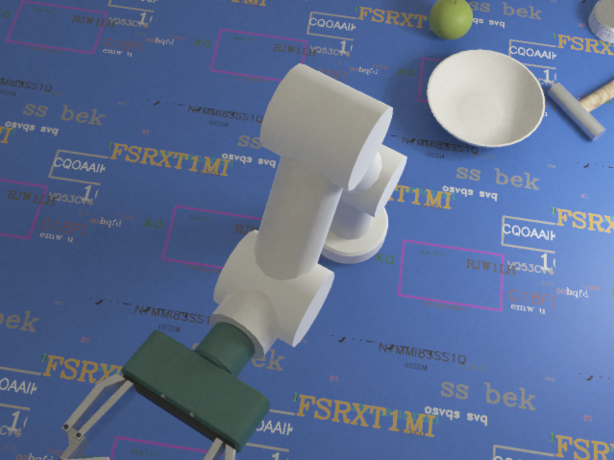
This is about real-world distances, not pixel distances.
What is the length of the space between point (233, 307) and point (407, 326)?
404 mm

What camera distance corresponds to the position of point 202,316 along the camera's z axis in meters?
1.092

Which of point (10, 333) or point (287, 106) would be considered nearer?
point (287, 106)

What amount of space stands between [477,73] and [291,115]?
67.3 centimetres

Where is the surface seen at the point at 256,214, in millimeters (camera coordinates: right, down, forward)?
(-77, -23, 1167)

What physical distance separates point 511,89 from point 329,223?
0.639m

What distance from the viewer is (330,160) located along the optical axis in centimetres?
70.0

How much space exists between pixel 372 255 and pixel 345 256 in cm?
4.9

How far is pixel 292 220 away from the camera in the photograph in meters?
0.744

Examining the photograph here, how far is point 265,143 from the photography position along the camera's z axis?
28.83 inches

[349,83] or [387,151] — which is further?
[349,83]

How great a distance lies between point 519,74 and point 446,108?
0.134 metres

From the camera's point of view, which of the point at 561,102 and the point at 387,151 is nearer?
the point at 387,151

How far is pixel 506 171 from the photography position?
47.92 inches

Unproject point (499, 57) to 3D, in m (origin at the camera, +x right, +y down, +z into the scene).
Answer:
(0.318, -0.286, 1.267)

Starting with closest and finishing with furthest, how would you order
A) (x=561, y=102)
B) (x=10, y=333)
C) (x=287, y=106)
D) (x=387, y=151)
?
(x=287, y=106) → (x=387, y=151) → (x=10, y=333) → (x=561, y=102)

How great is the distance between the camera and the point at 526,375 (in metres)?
1.071

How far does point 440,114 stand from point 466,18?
7.04 inches

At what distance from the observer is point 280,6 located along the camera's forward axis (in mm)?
1350

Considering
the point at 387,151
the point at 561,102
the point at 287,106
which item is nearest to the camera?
the point at 287,106

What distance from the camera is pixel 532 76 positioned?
1246 millimetres

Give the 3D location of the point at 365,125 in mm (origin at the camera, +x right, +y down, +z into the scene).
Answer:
(53, -94, 687)

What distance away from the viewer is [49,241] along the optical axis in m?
1.134
